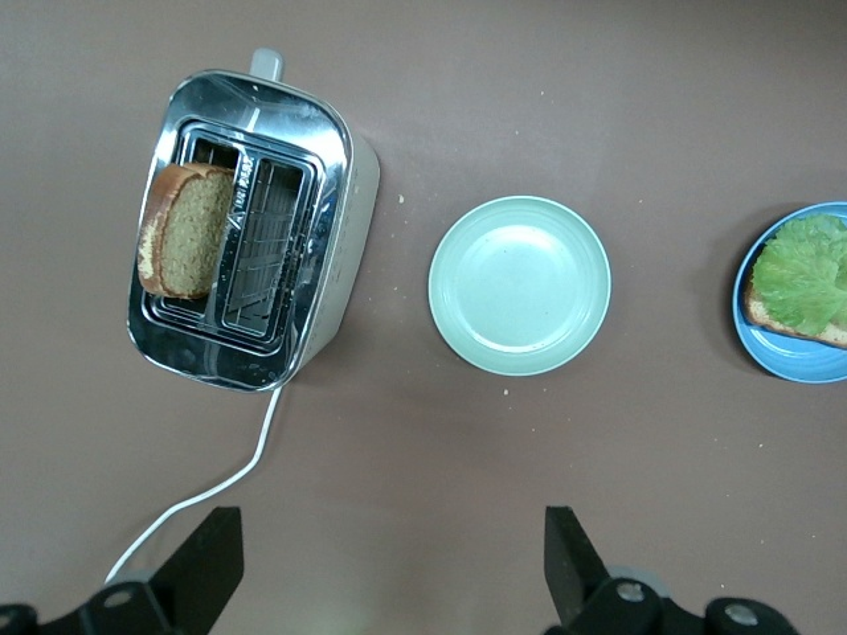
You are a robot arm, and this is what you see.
### Would tapping the blue plate at (792, 357) from the left move it closer to the middle of the image?
A) no
B) yes
A

### From the camera's view, can you rule out the toaster being to the left of the ruffled lettuce leaf?
A) no
B) yes
A

### Suppose the ruffled lettuce leaf gets flicked horizontally so it leaves the picture as soon as possible. Does it go right or left?
A) right
B) left
A

### What sign is the blue plate at (792, 357)'s horizontal offset from centre if leftward counts as positive, negative or positive?
A) positive
B) negative
B

